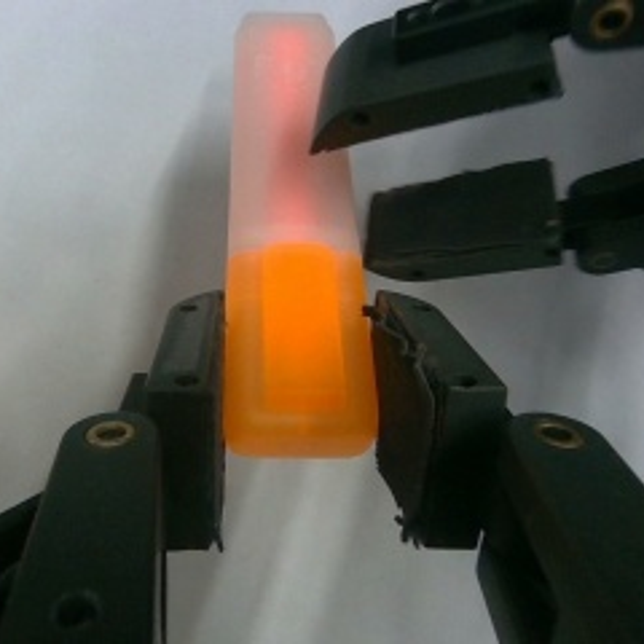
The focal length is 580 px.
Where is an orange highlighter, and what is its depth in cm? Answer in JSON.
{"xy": [299, 363], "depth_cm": 8.4}
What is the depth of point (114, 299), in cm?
17.5
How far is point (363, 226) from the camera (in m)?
0.186
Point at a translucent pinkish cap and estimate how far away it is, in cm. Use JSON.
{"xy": [285, 122], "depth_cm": 10.8}
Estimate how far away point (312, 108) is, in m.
0.114
